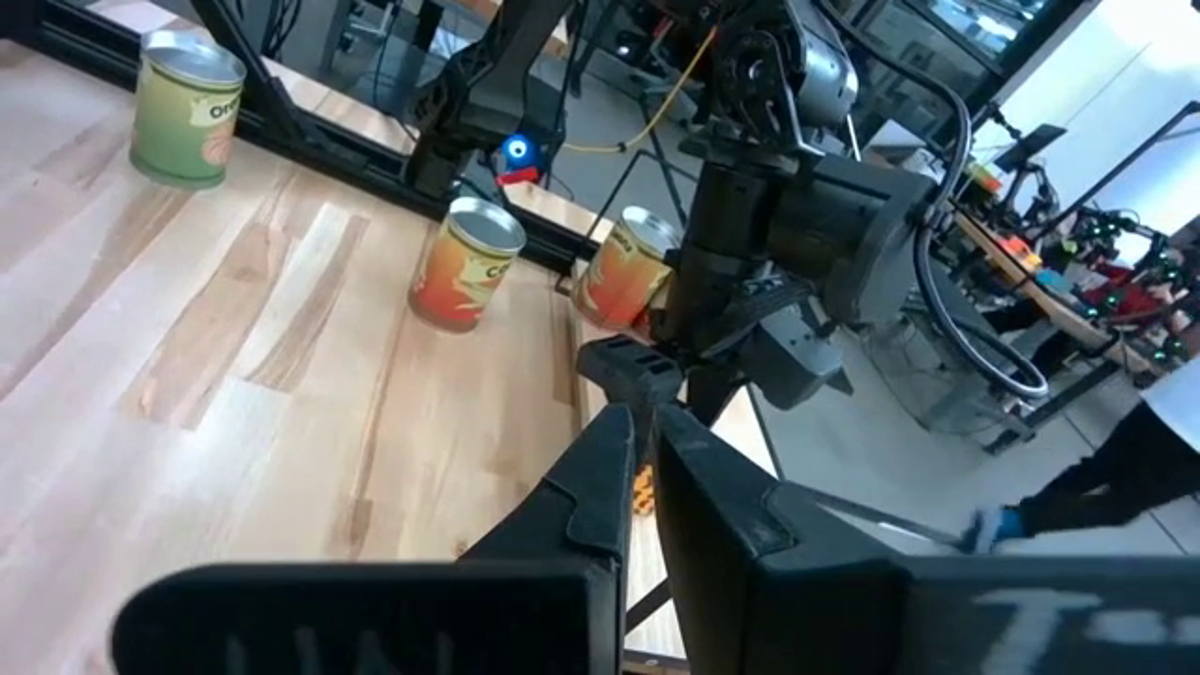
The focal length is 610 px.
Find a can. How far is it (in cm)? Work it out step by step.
Position in the image: (190, 75)
Edge pixels: (178, 187), (195, 36)
Apparent span = √((195 − 178)² + (187 − 36)²) = 152 px
Physical span ≈ 11.8 cm
Distance from the camera = focal length × physical span ÷ apparent span = 610 × 11.8 ÷ 152 = 47.4 cm
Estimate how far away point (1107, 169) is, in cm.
360.6
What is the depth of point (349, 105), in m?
0.722
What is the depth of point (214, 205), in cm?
50.0
